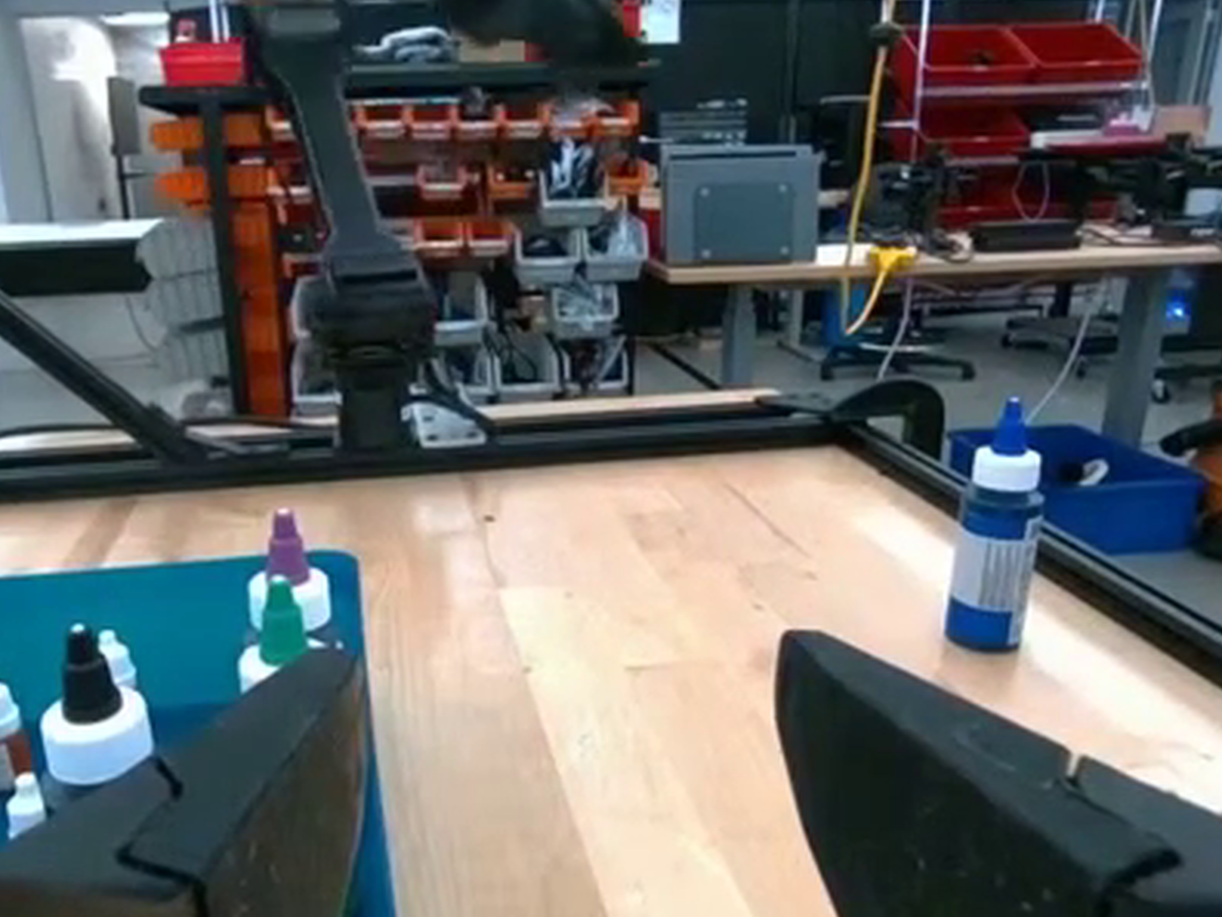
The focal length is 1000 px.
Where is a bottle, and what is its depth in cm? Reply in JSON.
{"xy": [1001, 498], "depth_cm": 45.3}
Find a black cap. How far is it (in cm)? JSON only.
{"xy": [87, 674], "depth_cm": 26.2}
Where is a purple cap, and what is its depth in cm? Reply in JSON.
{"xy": [285, 541], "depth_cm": 33.6}
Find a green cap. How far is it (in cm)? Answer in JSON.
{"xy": [285, 619], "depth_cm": 29.2}
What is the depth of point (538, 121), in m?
2.093
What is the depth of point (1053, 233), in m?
2.508
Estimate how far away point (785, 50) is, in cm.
392.0
